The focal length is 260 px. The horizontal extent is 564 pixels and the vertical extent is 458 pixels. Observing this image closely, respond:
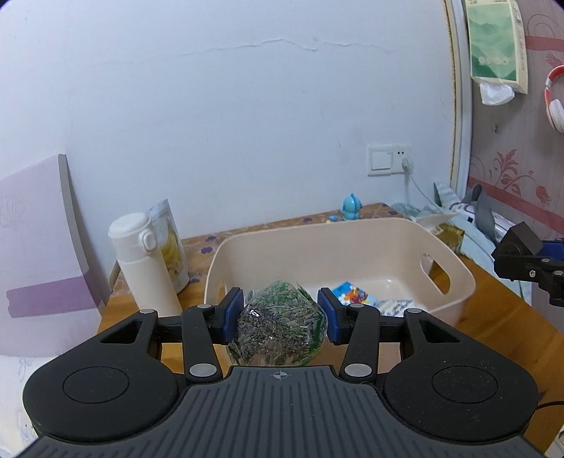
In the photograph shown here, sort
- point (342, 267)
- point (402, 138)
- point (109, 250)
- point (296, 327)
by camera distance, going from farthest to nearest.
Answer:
point (402, 138) → point (109, 250) → point (342, 267) → point (296, 327)

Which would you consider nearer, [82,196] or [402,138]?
[82,196]

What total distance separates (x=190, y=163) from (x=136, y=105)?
0.192 m

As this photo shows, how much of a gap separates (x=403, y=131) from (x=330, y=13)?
39.8 cm

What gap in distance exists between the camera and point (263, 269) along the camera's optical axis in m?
0.389

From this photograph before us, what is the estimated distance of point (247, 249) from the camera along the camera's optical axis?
0.374 meters

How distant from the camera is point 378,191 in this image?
736 millimetres

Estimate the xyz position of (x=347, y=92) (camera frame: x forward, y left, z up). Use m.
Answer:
(0.589, -0.168, 0.351)

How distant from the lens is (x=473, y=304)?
335 millimetres

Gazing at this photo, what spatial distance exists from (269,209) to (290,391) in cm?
61.7

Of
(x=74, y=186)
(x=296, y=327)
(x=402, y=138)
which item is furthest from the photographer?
(x=402, y=138)

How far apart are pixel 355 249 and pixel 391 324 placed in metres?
0.310

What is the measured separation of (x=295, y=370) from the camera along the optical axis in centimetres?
6.1

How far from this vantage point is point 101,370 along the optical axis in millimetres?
51

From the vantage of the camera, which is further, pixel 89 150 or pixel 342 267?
pixel 89 150

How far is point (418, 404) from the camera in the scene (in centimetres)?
4.3

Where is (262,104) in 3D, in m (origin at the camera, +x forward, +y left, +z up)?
(0.552, 0.041, 0.289)

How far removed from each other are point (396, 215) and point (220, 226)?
464mm

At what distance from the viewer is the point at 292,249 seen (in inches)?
15.13

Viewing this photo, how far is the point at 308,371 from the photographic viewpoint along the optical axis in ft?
0.199

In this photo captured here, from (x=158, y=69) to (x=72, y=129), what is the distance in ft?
0.812

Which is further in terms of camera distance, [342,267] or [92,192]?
[92,192]

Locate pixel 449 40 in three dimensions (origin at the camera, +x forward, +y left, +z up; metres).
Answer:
(0.574, -0.577, 0.651)
